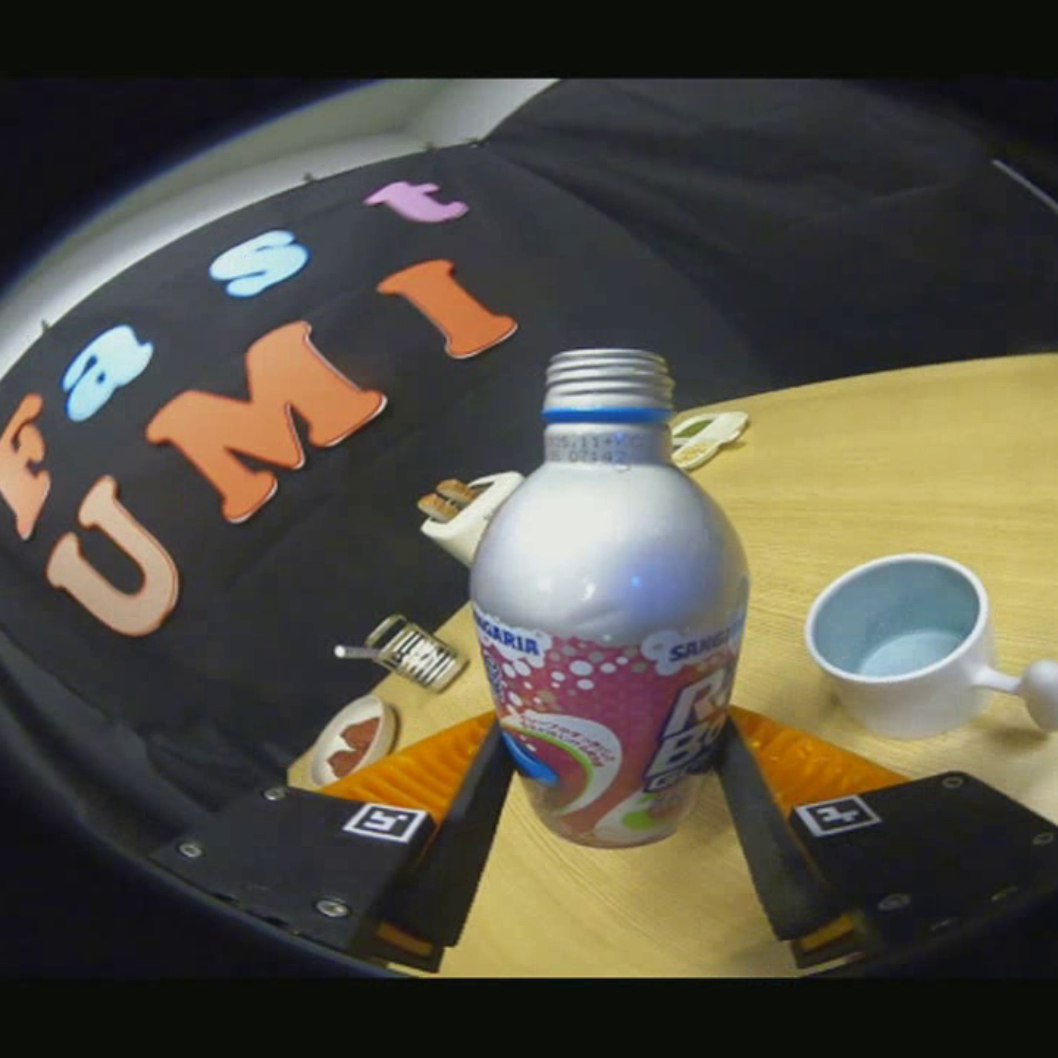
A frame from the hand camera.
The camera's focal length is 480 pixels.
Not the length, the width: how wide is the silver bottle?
Approximately 5.7 cm.

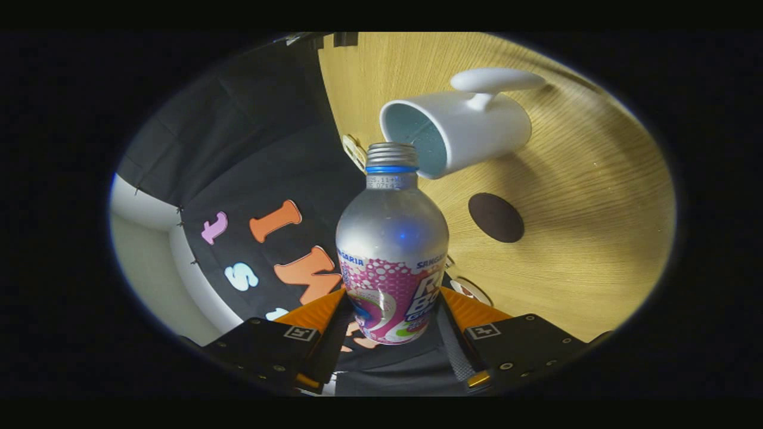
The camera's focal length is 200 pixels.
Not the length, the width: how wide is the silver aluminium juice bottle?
Approximately 5.8 cm.

